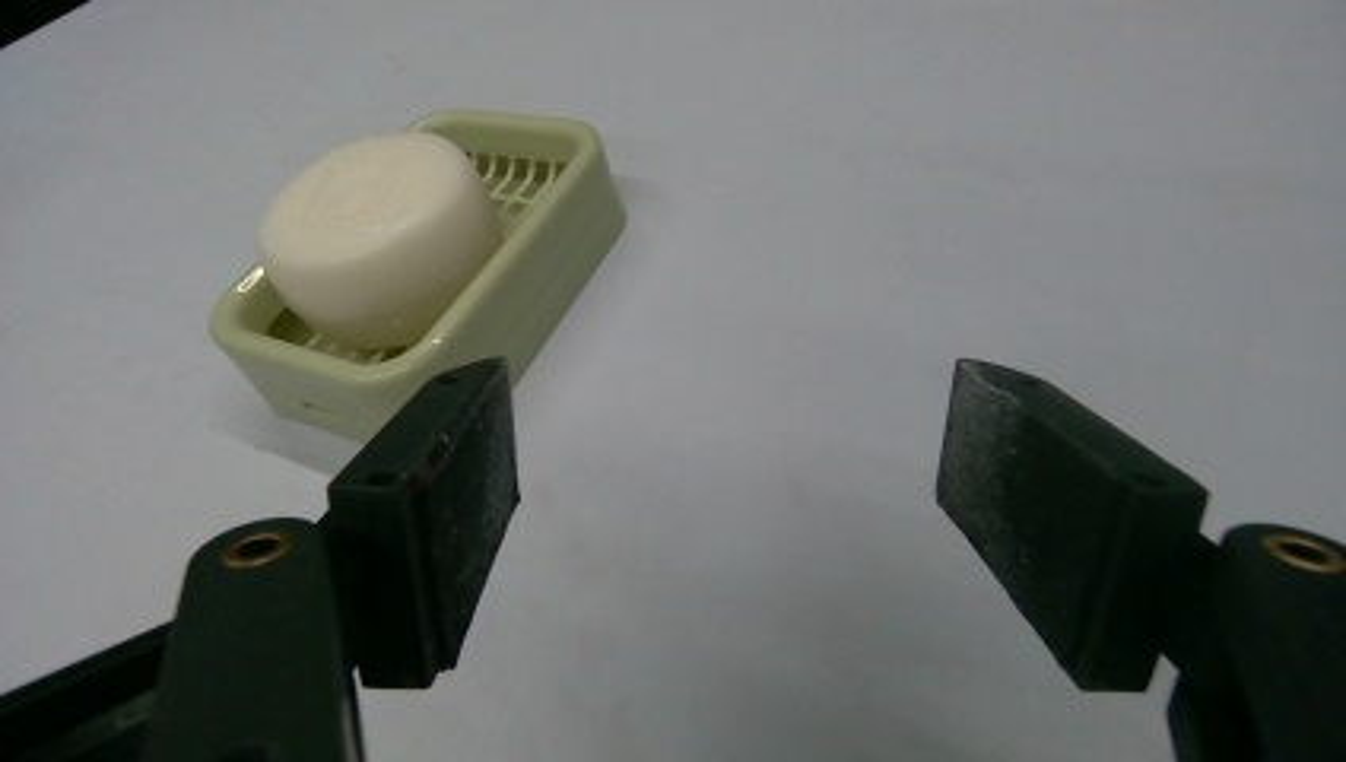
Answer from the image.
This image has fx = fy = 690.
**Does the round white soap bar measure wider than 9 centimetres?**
No.

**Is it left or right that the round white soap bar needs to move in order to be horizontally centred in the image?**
Right.

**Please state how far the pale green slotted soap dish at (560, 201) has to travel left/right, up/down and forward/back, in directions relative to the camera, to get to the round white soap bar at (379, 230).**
4.2 centimetres to the left; 1.5 centimetres down; 2.9 centimetres back.

